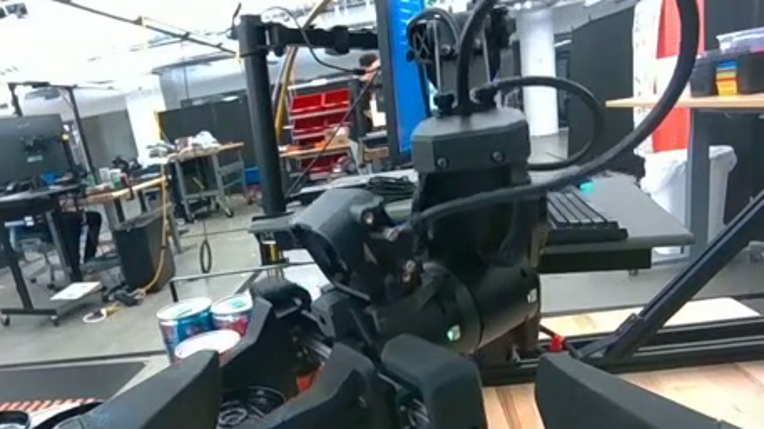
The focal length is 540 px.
measured fingertip distance to the can seen at (183,317) (cm): 41.6
